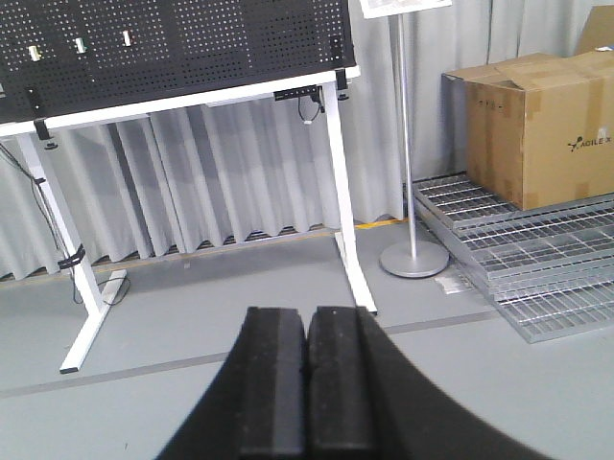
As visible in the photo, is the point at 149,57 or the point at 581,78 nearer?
the point at 149,57

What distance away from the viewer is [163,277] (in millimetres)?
2135

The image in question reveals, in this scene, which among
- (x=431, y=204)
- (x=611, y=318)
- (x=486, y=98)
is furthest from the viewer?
(x=431, y=204)

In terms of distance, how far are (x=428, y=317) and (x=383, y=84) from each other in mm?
1029

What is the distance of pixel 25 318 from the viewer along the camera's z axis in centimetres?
197.8

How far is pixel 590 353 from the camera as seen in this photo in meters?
1.346

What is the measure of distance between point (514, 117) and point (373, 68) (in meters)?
0.639

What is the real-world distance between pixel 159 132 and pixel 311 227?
82.5 cm

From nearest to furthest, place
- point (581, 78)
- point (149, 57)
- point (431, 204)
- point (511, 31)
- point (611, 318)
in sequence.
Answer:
point (149, 57)
point (611, 318)
point (581, 78)
point (431, 204)
point (511, 31)

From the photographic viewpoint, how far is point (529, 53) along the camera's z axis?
222.6cm

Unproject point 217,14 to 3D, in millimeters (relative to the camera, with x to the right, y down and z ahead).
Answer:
(-239, -539, 1291)

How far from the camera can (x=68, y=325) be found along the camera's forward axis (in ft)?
6.178

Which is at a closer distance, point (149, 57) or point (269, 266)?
point (149, 57)

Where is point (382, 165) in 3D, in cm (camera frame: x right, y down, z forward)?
(35.9, -23.1, 223.5)

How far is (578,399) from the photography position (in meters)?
1.209

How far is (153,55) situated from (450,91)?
145.6cm

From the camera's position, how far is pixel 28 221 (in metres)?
2.157

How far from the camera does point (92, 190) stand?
2156 millimetres

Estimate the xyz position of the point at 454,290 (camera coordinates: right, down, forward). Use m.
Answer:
(0.535, 0.277, 1.721)

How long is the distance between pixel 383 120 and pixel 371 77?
7.72 inches

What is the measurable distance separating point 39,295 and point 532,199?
6.872ft

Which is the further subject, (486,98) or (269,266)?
(269,266)

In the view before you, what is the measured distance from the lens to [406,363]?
0.308ft
